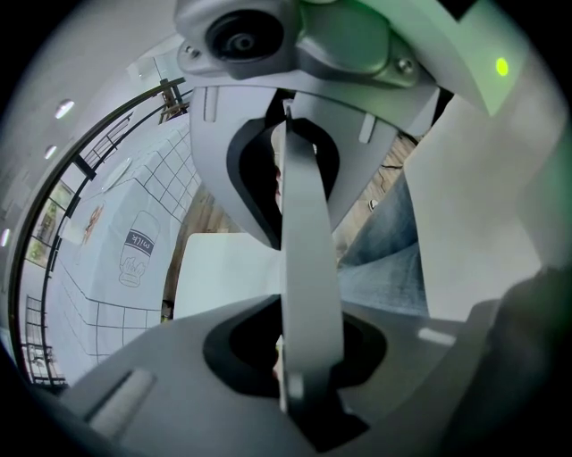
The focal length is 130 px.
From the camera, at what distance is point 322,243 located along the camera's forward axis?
6.2 centimetres

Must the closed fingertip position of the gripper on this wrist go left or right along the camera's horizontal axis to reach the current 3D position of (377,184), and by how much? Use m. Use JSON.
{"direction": "right", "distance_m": 0.876}

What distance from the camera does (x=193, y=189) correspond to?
17.93 inches

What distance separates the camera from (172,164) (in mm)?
337

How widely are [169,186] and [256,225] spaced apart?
0.454 metres

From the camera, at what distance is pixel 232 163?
0.058 m

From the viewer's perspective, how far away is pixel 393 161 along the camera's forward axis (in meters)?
1.384

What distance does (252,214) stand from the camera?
0.080 metres

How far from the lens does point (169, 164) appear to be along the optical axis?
32.3cm

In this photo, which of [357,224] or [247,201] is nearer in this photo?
[247,201]

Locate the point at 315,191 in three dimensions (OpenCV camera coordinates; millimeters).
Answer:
(15, -20, 73)

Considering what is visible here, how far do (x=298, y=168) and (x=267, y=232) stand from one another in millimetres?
47

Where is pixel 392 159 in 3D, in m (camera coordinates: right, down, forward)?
(1.367, -0.904, 1.402)

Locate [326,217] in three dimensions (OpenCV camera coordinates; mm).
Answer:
(19, -5, 67)

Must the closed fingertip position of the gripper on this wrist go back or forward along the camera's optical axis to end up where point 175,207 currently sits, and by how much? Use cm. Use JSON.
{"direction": "forward", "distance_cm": 25.8}

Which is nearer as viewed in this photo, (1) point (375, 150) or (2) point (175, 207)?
(1) point (375, 150)

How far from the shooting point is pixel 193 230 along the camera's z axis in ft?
3.143

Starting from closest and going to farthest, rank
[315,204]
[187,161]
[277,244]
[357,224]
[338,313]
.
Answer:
[338,313]
[315,204]
[277,244]
[187,161]
[357,224]

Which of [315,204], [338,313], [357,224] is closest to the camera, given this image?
[338,313]

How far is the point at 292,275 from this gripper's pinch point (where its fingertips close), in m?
0.065

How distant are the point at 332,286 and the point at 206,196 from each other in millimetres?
1347

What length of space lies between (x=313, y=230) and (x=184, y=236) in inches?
48.25

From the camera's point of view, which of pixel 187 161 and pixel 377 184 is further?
pixel 377 184

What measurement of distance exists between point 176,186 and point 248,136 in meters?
0.491

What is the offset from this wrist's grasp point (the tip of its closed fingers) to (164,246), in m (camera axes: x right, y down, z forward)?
(-0.382, 0.004, 0.210)

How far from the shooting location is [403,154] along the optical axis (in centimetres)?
148.5

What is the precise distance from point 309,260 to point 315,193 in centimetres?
3.7
